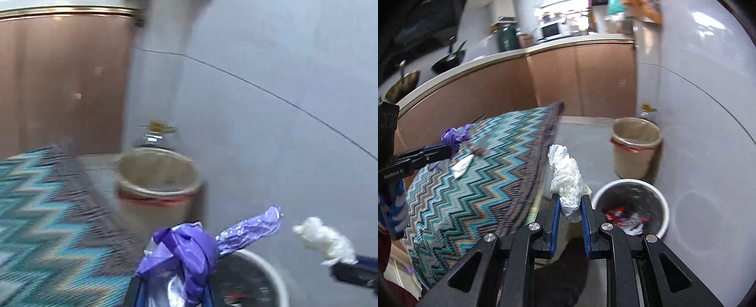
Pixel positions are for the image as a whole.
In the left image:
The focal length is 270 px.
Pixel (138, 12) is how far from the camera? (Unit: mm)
Around 961 millimetres.

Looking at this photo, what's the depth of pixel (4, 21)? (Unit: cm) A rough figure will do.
It's about 78 centimetres away.

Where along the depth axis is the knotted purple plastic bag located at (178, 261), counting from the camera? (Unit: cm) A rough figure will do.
I'd say 11 centimetres.

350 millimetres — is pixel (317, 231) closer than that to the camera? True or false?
True

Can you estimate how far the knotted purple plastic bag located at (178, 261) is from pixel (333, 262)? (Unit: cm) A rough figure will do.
About 16 centimetres, straight-line.

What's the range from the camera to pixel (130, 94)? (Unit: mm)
Its depth is about 1110 millimetres.

